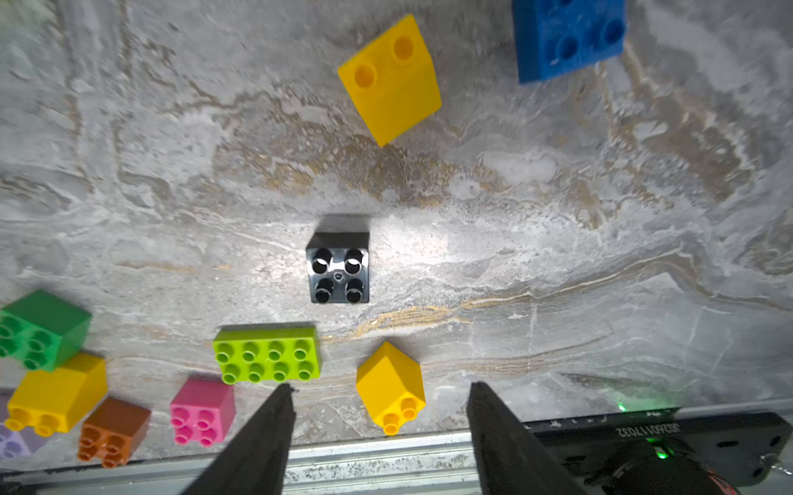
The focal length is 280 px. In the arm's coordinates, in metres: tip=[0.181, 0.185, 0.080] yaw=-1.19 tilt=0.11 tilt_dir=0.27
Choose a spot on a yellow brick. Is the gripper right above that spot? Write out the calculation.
Yellow brick: at (389, 81)
Going straight down, the gripper lands at: (385, 283)
Gap right in the picture ≈ 0.000 m
Gap up in the picture ≈ 0.097 m
Picture right, in the arm's axes = (cos(yaw), sin(yaw)) = (cos(-1.19), sin(-1.19)) = (0.372, -0.928)
Picture up, in the arm's axes = (-sin(yaw), cos(yaw)) = (0.928, 0.372)
Move = gap right * picture right + gap up * picture up = 0.000 * (0.372, -0.928) + 0.097 * (0.928, 0.372) = (0.090, 0.036) m
Target = tip + move = (0.181, 0.185) + (0.090, 0.036) = (0.271, 0.221) m
Length of the move = sqrt(0.090^2 + 0.036^2) = 0.097 m
Lined up (within 0.02 m)? 0.097 >= 0.02, so no
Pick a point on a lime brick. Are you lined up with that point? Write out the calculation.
Lime brick: at (276, 354)
Going straight down, the gripper lands at: (385, 283)
Gap right in the picture ≈ -0.068 m
Gap up in the picture ≈ -0.043 m
Picture right, in the arm's axes = (cos(yaw), sin(yaw)) = (cos(-1.19), sin(-1.19)) = (0.372, -0.928)
Picture up, in the arm's axes = (-sin(yaw), cos(yaw)) = (0.928, 0.372)
Move = gap right * picture right + gap up * picture up = -0.068 * (0.372, -0.928) + (-0.043) * (0.928, 0.372) = (-0.065, 0.047) m
Target = tip + move = (0.181, 0.185) + (-0.065, 0.047) = (0.116, 0.232) m
Length of the move = sqrt((-0.065)^2 + 0.047^2) = 0.080 m
Lined up (within 0.02 m)? 0.080 >= 0.02, so no
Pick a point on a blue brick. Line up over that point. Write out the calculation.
Blue brick: at (568, 33)
Going straight down, the gripper lands at: (385, 283)
Gap right in the picture ≈ 0.069 m
Gap up in the picture ≈ 0.114 m
Picture right, in the arm's axes = (cos(yaw), sin(yaw)) = (cos(-1.19), sin(-1.19)) = (0.372, -0.928)
Picture up, in the arm's axes = (-sin(yaw), cos(yaw)) = (0.928, 0.372)
Move = gap right * picture right + gap up * picture up = 0.069 * (0.372, -0.928) + 0.114 * (0.928, 0.372) = (0.131, -0.022) m
Target = tip + move = (0.181, 0.185) + (0.131, -0.022) = (0.312, 0.163) m
Length of the move = sqrt(0.131^2 + (-0.022)^2) = 0.133 m
Lined up to begin with (within 0.02 m)? 0.133 >= 0.02, so no
